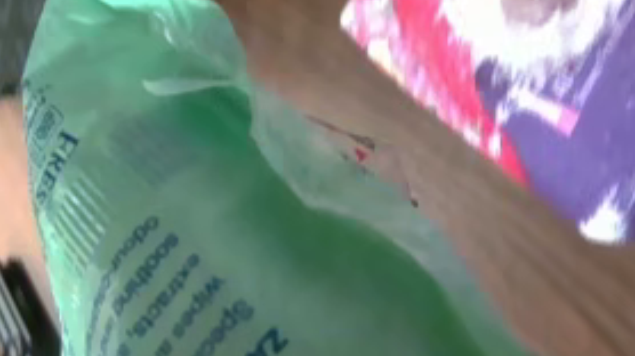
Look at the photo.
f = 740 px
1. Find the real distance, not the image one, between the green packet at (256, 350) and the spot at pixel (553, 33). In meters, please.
Just about 0.158 meters.
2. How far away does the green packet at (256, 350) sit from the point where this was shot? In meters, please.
Around 0.073 meters.
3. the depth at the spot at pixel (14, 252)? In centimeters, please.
Roughly 63.5 centimeters from the viewpoint.
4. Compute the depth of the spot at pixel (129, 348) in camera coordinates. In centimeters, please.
About 7.6 centimeters from the camera.
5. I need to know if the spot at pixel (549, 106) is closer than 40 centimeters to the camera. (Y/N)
Y
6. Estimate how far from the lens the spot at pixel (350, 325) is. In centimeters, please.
Approximately 7.5 centimeters.
